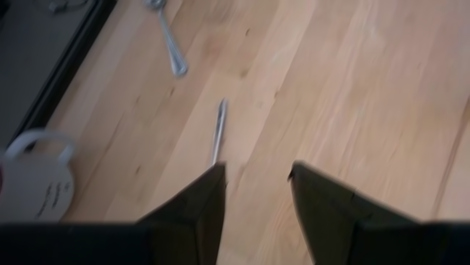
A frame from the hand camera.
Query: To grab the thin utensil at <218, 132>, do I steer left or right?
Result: left
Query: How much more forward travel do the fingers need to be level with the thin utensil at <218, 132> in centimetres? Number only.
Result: 18.0
